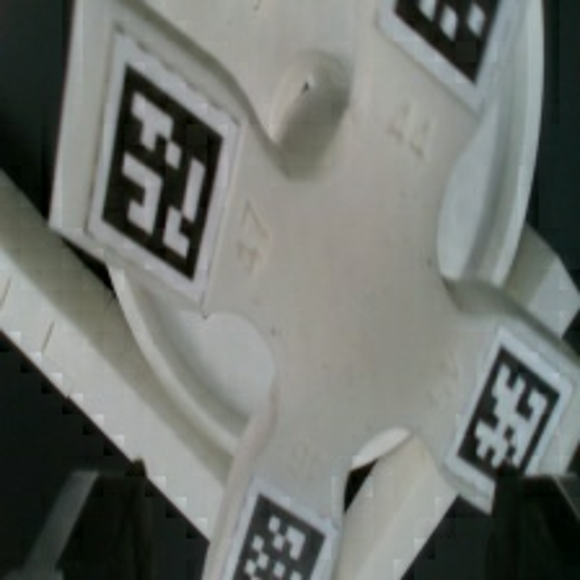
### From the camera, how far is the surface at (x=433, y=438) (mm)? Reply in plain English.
The range from the camera to the surface at (x=433, y=438) is 103 millimeters.

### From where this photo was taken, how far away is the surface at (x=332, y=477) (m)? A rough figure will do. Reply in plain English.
The camera sees the surface at (x=332, y=477) at a depth of 0.10 meters.

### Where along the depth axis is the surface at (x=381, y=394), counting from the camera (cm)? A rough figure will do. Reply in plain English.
Seen from the camera, the surface at (x=381, y=394) lies at a depth of 10 centimeters.

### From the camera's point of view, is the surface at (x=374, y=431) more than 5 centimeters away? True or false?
True.

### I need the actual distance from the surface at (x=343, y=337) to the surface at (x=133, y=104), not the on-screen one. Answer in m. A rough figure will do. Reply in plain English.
The direct distance between the surface at (x=343, y=337) and the surface at (x=133, y=104) works out to 0.05 meters.

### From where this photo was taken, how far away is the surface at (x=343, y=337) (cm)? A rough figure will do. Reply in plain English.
The camera is separated from the surface at (x=343, y=337) by 9 centimeters.

